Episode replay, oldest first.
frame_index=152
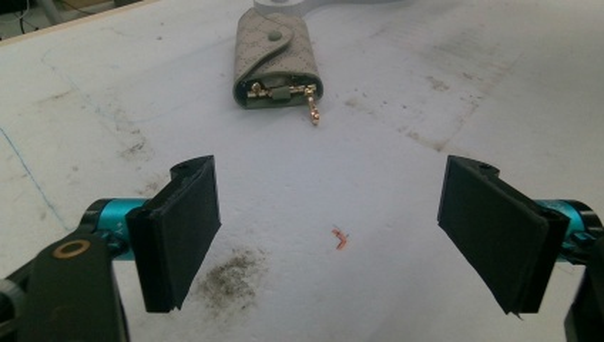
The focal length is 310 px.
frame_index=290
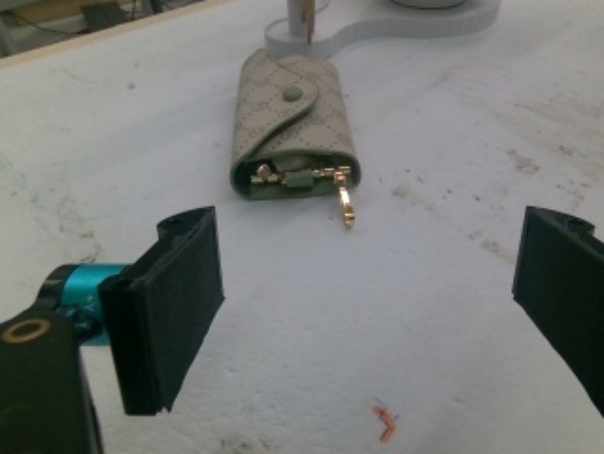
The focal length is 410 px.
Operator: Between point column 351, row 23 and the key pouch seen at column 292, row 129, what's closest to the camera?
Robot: the key pouch seen at column 292, row 129
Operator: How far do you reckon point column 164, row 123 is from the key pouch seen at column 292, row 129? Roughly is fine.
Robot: 10 centimetres
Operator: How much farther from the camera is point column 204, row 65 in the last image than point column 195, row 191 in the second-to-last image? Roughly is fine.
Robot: 23 centimetres
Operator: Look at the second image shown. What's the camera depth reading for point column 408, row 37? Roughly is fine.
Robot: 34 centimetres
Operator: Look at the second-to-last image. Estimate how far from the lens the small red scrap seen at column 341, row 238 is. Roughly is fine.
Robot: 15 centimetres
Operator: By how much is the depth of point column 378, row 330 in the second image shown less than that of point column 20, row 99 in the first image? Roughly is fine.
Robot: 8 centimetres
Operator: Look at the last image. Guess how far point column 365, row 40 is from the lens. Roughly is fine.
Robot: 34 centimetres
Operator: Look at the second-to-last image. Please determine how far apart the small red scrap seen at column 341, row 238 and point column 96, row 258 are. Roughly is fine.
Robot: 11 centimetres
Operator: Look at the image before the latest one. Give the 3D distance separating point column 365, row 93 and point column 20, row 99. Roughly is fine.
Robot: 26 centimetres
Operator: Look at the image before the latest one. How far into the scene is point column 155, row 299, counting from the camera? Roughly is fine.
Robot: 7 centimetres
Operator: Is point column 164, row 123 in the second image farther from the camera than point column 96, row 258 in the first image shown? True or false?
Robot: true
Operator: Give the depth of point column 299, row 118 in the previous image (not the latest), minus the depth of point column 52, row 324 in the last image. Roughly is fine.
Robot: 14 centimetres
